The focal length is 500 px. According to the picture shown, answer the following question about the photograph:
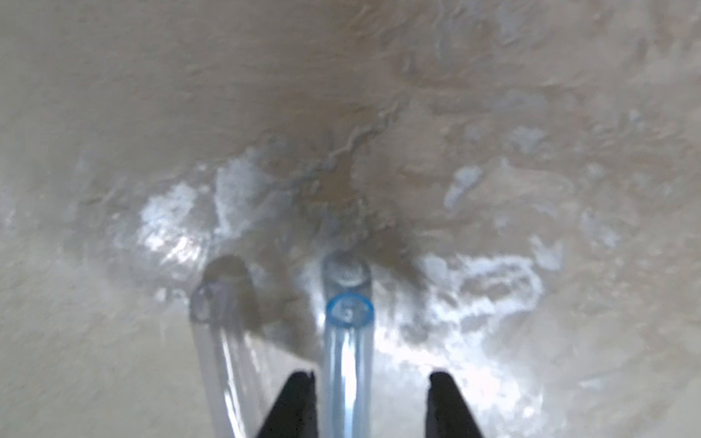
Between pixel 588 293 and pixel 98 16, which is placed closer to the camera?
pixel 98 16

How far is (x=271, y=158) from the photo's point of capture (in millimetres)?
91

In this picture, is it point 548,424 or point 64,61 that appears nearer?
point 64,61

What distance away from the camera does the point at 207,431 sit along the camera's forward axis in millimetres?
117

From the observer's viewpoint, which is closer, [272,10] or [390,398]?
[272,10]

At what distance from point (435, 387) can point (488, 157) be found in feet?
0.129

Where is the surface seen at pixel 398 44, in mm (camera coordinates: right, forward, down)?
(8, 82, -28)

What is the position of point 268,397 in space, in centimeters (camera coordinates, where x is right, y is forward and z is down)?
(-1.7, 11.4, 3.3)

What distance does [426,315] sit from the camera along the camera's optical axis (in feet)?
0.345

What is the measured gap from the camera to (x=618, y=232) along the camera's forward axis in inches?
3.84

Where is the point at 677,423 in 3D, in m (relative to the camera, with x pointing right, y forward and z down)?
(0.072, 0.117, 0.041)

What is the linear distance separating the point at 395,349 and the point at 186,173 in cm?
5.3

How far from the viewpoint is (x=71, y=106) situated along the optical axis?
0.287 ft

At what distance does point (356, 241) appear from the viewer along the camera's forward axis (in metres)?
0.098

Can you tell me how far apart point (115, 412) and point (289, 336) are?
3.9 centimetres

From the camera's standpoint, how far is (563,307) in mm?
105

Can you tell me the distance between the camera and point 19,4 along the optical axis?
8.0 centimetres

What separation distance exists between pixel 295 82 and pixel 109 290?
53 millimetres

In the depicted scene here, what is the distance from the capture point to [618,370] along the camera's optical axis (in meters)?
0.111

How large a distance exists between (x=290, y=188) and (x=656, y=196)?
69 millimetres

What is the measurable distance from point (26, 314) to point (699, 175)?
13.1 centimetres
